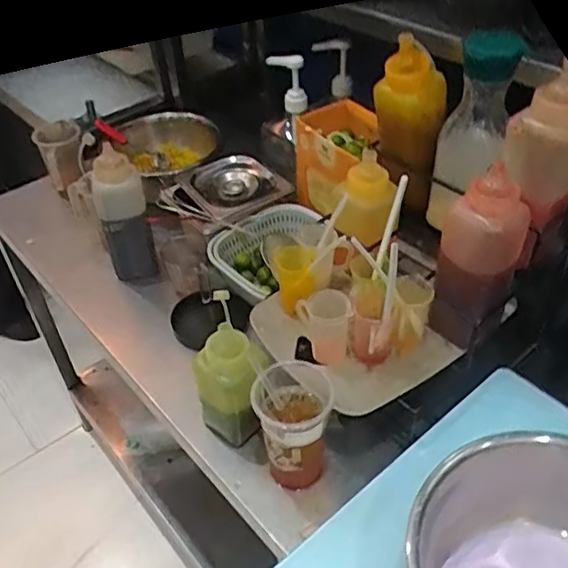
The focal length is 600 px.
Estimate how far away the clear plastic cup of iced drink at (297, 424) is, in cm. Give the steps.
Edge pixels: (278, 362), (313, 484)
True span ≈ 15.5 cm
Apparent span = √((313 - 278)² + (484 - 362)²) = 127 px
Depth = focal length × true span / apparent span = 600 × 15.5 / 127 = 73.2 cm
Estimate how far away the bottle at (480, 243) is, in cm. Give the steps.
Edge pixels: (503, 165), (452, 344)
True span ≈ 22.7 cm
Apparent span = √((503 - 452)² + (344 - 165)²) = 186 px
Depth = focal length × true span / apparent span = 600 × 22.7 / 186 = 73.2 cm
